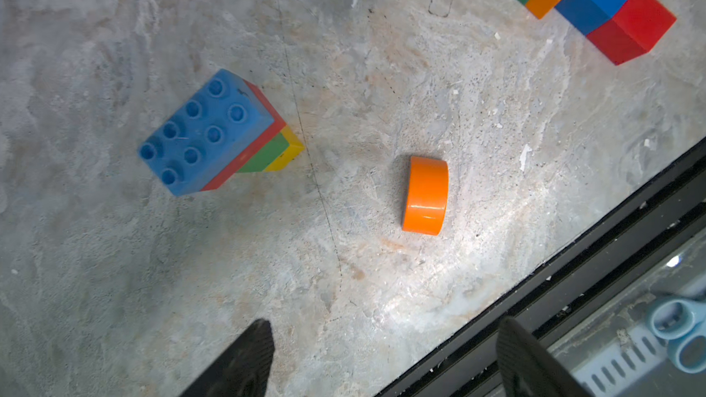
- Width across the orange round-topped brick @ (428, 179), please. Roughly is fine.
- ~3 centimetres
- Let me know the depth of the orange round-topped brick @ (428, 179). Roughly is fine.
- ~23 centimetres
